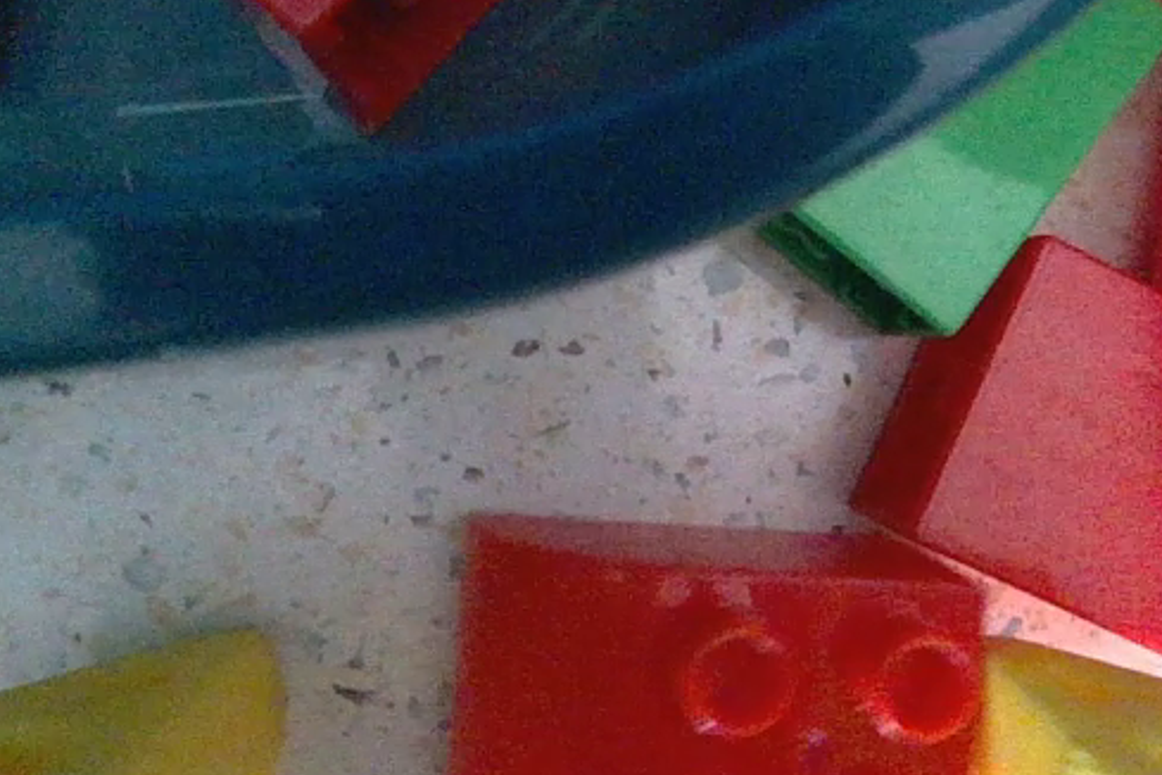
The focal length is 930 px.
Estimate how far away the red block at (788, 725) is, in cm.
8.6
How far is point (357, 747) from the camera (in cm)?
9.5
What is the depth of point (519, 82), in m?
0.090
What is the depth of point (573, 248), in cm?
3.2
